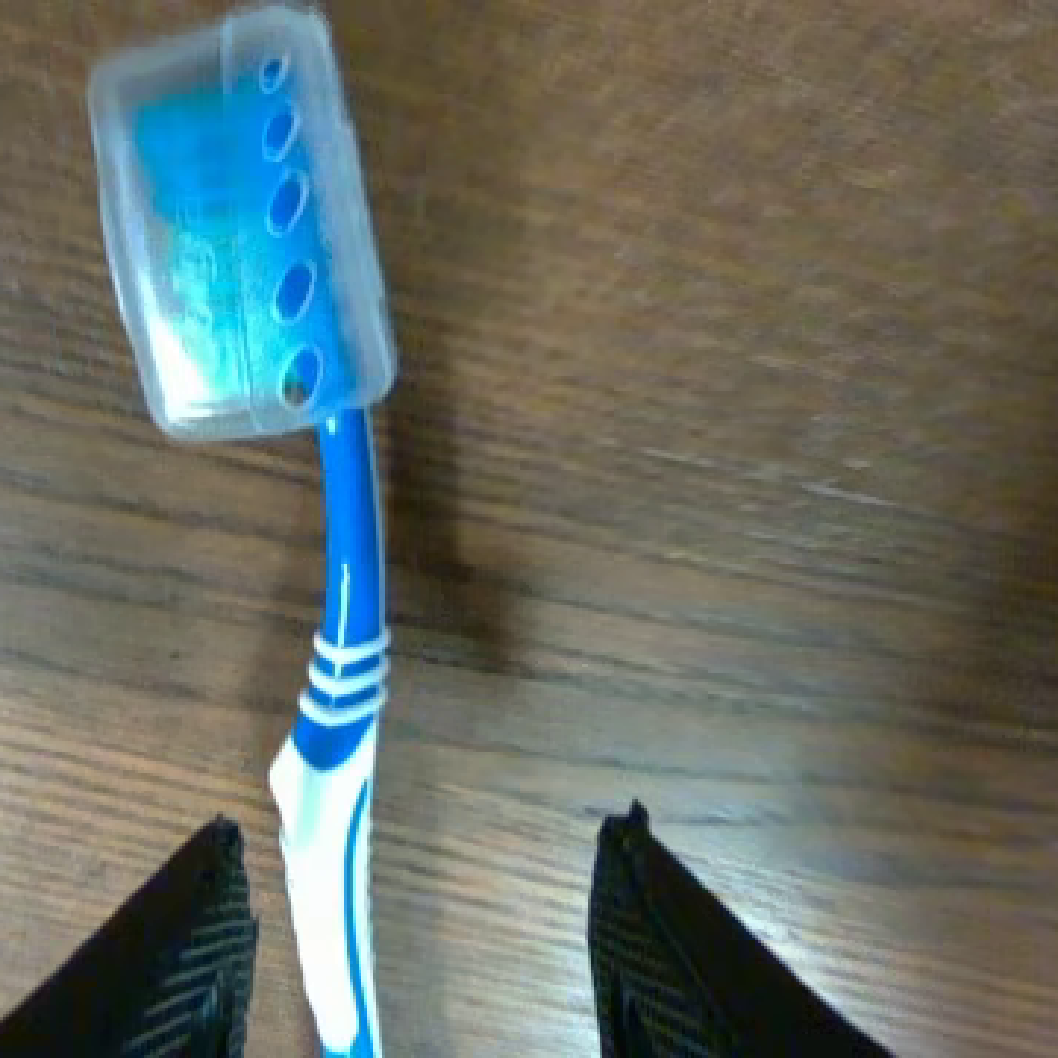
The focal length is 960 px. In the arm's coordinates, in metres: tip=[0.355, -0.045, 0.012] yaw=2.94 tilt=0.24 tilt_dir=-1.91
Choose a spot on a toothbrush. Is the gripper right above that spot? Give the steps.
Toothbrush: pixel (233, 195)
Spot straight below the gripper: (415, 770)
Gap right in the image ≈ -0.016 m
Gap up in the image ≈ 0.064 m
Image right, in the arm's axes = (cos(yaw), sin(yaw)) = (cos(2.94), sin(2.94)) = (-0.980, 0.200)
Image up, in the arm's axes = (-sin(yaw), cos(yaw)) = (-0.200, -0.980)
Move = gap right × image right + gap up × image up = -0.016 × (-0.980, 0.200) + 0.064 × (-0.200, -0.980) = (0.003, -0.066) m
New position = tip + move = (0.355, -0.045) + (0.003, -0.066) = (0.358, -0.111) m
Length of the move = √(0.003² + (-0.066)²) = 0.066 m
Lined up (within 0.02 m)? 0.066 ≥ 0.02, so no
